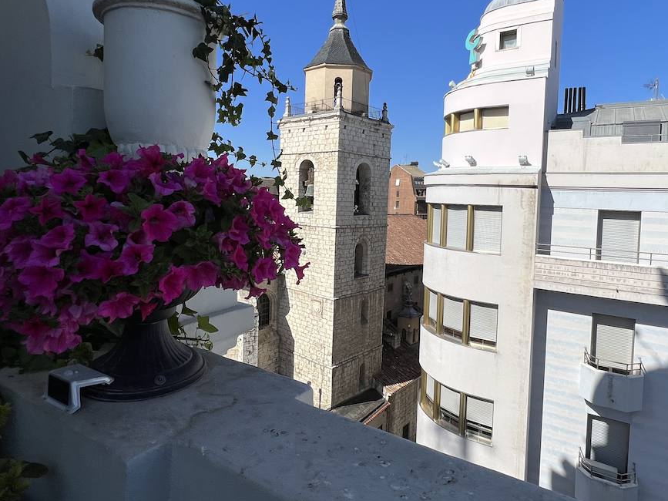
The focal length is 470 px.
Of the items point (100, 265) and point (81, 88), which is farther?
point (81, 88)

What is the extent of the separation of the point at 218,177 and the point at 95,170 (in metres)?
0.40

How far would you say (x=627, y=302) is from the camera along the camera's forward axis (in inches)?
332

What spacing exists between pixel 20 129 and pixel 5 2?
811 mm

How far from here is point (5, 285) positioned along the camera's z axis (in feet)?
4.51

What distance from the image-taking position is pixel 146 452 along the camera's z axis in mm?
1304

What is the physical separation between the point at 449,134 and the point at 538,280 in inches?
163

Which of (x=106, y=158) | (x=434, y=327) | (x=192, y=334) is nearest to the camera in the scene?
(x=106, y=158)

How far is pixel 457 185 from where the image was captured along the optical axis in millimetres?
10368

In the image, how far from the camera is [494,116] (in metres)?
10.1

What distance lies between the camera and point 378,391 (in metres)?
23.9

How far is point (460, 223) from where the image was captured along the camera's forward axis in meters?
10.4

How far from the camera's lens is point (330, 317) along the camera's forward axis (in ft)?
72.4

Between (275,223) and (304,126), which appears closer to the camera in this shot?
(275,223)

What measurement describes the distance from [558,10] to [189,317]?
10.9 metres

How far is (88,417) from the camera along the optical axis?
148 cm

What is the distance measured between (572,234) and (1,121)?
9.14 m

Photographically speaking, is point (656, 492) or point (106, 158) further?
point (656, 492)

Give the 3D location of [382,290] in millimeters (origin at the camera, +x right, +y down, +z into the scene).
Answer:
(2646, 2038, 25720)

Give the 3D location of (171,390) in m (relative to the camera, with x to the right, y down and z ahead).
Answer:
(-0.55, 0.46, 1.65)

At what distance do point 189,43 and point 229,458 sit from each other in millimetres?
1752

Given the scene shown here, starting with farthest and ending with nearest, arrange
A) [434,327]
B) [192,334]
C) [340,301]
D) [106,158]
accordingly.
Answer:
[340,301] → [434,327] → [192,334] → [106,158]

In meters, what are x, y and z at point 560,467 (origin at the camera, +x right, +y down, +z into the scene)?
(4.35, 4.11, 9.35)
